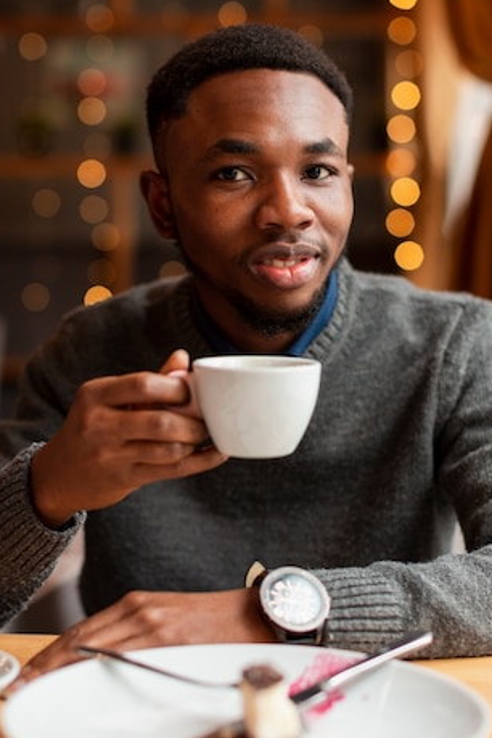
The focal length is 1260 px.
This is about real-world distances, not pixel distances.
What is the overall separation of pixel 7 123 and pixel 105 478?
475 centimetres

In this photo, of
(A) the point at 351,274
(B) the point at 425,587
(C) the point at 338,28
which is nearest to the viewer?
(B) the point at 425,587

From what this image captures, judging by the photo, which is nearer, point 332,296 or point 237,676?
point 237,676

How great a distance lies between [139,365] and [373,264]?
154 inches

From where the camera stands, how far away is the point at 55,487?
1.13m

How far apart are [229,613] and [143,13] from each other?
478 cm

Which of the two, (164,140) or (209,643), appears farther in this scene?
(164,140)

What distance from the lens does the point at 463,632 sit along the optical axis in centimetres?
105

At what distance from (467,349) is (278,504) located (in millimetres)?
290

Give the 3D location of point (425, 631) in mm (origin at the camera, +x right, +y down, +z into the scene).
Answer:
(145, 211, 1014)

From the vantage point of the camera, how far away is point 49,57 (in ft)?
18.2

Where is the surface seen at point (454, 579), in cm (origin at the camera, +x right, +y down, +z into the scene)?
(18, 19, 111)

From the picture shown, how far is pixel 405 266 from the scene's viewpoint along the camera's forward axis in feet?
17.7

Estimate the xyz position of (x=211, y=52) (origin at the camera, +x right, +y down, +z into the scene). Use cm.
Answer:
(-4, -35, 141)

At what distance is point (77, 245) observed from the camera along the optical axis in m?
5.60

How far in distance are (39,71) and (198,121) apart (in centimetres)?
435

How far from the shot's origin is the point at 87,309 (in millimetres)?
1629

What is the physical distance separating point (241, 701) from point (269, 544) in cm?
63

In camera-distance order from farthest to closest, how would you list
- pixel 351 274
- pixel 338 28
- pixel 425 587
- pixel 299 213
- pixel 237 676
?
pixel 338 28 → pixel 351 274 → pixel 299 213 → pixel 425 587 → pixel 237 676

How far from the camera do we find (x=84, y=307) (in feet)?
5.40

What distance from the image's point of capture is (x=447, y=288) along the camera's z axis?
10.5 ft

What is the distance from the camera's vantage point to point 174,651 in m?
0.92
